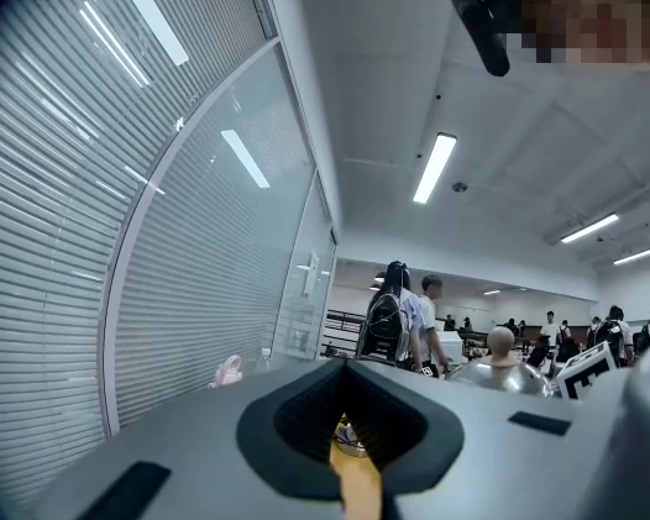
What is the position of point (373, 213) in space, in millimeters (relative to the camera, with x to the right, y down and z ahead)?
(953, -941, 3572)

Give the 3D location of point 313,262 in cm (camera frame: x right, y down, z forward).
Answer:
(-12.9, 2.6, 203.8)

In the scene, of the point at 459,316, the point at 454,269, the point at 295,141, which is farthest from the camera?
the point at 459,316

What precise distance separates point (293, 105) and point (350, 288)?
4.37 metres

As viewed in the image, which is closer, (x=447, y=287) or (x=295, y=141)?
(x=295, y=141)

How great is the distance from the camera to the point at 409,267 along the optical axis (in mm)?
3216

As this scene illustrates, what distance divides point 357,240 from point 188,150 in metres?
3.18

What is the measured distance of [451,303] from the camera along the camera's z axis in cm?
434.6

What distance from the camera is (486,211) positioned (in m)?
3.07

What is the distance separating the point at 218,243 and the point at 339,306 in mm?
4394

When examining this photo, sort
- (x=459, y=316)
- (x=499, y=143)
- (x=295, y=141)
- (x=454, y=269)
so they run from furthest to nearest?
(x=459, y=316), (x=454, y=269), (x=499, y=143), (x=295, y=141)

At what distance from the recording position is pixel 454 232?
127.53 inches

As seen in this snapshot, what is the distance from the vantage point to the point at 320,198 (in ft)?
6.48

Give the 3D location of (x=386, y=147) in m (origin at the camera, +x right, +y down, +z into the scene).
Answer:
(0.881, -1.702, 2.494)

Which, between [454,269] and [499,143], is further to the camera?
[454,269]

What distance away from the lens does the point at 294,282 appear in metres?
1.57

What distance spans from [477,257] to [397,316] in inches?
126.45

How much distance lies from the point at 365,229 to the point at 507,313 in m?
4.82

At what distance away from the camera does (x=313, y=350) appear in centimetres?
275.5

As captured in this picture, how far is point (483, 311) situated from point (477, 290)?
64.5 centimetres

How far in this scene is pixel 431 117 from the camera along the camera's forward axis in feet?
6.02

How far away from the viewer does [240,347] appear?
89.4 centimetres

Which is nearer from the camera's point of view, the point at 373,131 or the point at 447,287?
the point at 373,131
